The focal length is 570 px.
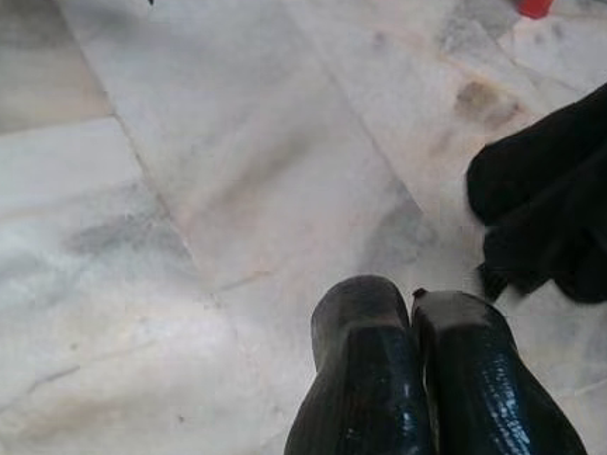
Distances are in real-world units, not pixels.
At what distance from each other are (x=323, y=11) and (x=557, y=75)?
0.40 metres

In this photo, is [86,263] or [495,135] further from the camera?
[495,135]

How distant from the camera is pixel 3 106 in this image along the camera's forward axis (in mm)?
796

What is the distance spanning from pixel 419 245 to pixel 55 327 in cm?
46.1

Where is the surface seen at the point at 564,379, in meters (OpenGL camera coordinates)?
(0.350, -0.205, -0.732)

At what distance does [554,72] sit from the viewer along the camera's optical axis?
945mm

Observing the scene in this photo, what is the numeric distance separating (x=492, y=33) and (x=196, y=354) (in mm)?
716

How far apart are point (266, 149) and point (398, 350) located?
2.480 ft

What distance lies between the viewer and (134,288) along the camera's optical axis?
69.9cm

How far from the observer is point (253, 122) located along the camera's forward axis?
828mm

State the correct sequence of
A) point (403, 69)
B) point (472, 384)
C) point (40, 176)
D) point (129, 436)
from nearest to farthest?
point (472, 384)
point (129, 436)
point (40, 176)
point (403, 69)

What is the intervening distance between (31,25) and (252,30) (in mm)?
312

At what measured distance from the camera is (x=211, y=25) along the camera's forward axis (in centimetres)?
89.3

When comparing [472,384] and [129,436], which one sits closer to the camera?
[472,384]

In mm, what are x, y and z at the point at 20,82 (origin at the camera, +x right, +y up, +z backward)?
(-381, 196, -819)

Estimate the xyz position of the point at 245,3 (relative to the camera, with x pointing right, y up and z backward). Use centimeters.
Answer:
(-8.9, 34.9, -91.8)

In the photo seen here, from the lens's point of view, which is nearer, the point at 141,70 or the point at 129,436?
the point at 129,436

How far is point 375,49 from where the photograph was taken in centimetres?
91.3

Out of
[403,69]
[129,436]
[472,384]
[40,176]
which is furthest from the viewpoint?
[403,69]

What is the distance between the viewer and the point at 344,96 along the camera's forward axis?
2.852 ft

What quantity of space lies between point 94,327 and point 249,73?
1.387 feet

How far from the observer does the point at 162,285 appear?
2.312ft

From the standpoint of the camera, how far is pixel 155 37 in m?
0.88
